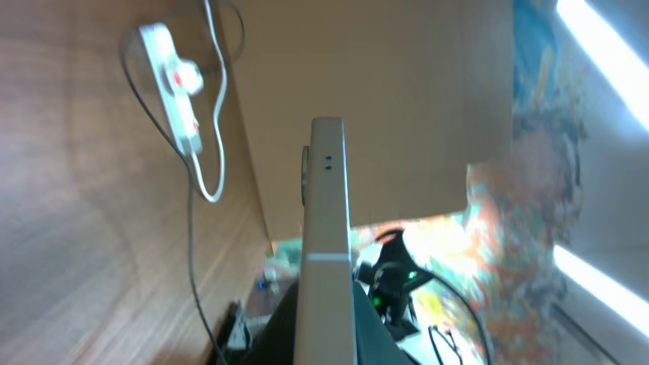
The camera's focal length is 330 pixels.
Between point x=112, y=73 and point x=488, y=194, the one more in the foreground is point x=112, y=73.
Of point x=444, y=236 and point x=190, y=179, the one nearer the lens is point x=190, y=179.
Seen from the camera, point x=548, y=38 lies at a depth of 7.5 ft.
